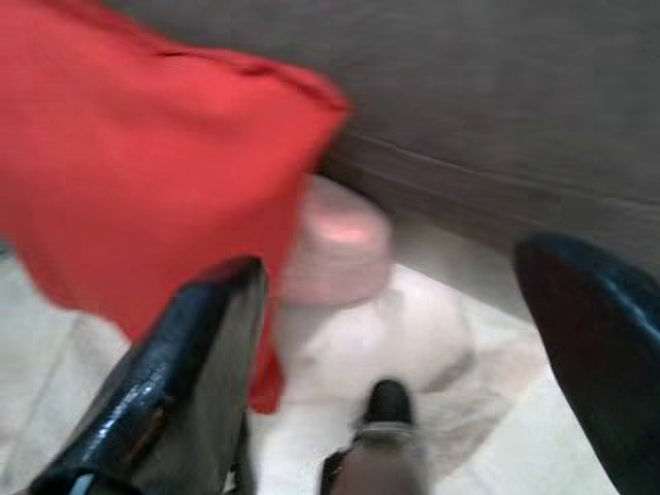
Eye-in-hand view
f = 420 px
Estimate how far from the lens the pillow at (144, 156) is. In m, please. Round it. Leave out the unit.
0.23
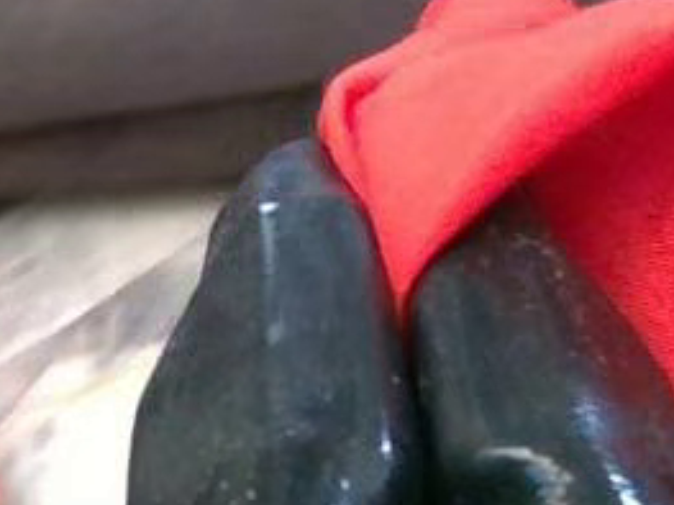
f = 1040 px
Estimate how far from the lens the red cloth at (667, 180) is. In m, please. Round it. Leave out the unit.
0.08
